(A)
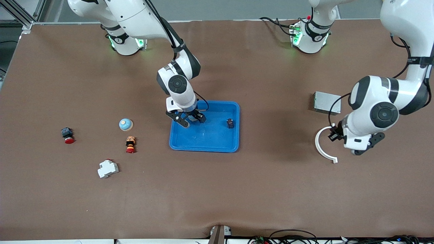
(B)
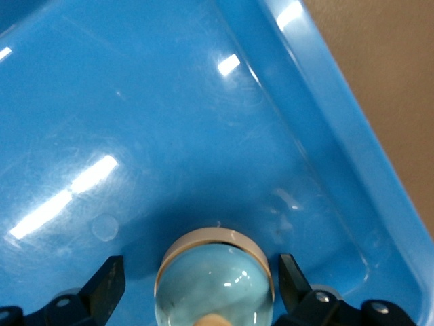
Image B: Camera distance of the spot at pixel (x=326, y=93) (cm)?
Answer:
10.6 centimeters
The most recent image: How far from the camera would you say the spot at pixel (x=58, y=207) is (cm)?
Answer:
14.4 centimeters
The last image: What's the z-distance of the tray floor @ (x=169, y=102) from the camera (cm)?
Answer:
13.5 centimeters
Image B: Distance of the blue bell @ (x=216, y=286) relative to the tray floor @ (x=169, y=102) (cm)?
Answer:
9.2 centimeters
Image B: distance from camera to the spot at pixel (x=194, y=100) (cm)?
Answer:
13.4 centimeters
